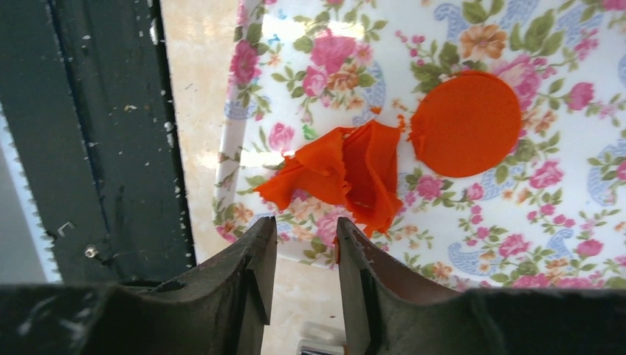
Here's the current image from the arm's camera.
Operator: Using depth, how far is the point at column 195, row 325 from the point at column 43, row 25? Use cm.
Robot: 24cm
Operator: Does the point at column 408, row 188 fall at a range of less than 10cm from the camera? (Y/N)
Robot: N
Operator: Find the distance between the point at column 408, row 188 and the point at column 111, row 119. Use cm.
Robot: 21cm
Operator: What's the range from the camera to the point at column 195, row 325? Use cm.
Robot: 5cm
Operator: For this image, determine the depth of the point at column 43, row 25. Use cm.
Robot: 19cm
Operator: What distance is the point at column 111, row 119 from the camera at? Use cm.
Robot: 22cm
Operator: Depth of the point at column 164, row 188 from the viewer? Use cm.
Robot: 23cm
